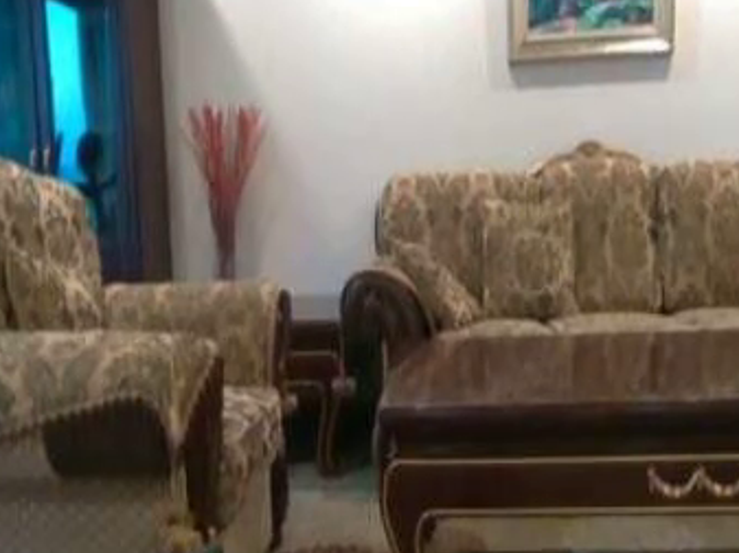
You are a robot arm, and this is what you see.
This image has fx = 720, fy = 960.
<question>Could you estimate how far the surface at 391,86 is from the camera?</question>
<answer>3.62 metres</answer>
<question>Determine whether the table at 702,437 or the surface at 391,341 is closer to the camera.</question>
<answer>the table at 702,437</answer>
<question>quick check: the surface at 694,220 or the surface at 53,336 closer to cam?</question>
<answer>the surface at 53,336</answer>
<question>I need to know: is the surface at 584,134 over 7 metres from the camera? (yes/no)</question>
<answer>no</answer>
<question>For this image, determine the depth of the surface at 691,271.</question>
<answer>3.20 metres</answer>
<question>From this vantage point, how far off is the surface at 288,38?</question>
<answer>3.65 metres</answer>
